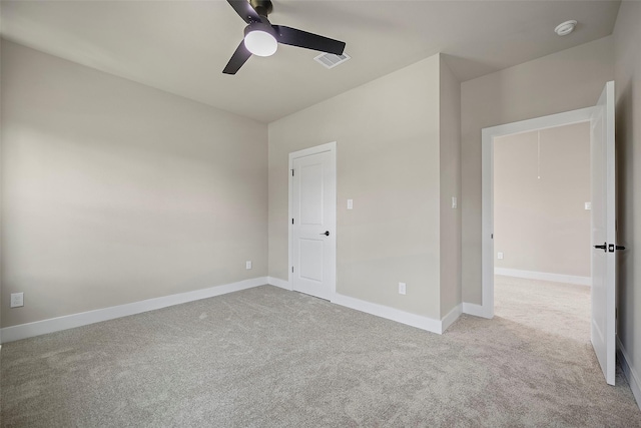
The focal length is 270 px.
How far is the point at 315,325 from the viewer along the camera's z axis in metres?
2.93

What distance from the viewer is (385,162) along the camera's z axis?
3.20 m

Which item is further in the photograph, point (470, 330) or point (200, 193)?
point (200, 193)

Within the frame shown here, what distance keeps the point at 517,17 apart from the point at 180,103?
3785 millimetres

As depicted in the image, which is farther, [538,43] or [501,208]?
[501,208]

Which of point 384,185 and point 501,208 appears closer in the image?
point 384,185

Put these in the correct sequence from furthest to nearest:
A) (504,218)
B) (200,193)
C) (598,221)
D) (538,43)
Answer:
(504,218), (200,193), (538,43), (598,221)

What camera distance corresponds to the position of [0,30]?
240 centimetres

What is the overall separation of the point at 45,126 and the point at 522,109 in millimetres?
4933

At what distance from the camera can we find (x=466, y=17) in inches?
87.7

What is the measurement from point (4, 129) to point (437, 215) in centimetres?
418

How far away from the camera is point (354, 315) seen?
323 cm

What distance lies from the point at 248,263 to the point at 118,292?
5.73 feet

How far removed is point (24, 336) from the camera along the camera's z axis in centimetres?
260

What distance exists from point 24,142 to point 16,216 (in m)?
0.70

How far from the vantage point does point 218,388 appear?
1856 millimetres

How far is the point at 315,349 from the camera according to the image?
2398 mm

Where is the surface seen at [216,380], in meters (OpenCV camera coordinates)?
(-0.74, 1.18, 1.95)

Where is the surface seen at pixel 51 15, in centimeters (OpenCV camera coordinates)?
(-218, -161, 223)

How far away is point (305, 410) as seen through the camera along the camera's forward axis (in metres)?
1.64

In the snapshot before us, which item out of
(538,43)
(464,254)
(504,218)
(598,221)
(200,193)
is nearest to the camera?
(598,221)

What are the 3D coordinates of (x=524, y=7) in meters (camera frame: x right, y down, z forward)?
(1.56, -1.58, 2.10)

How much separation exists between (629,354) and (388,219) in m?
2.09
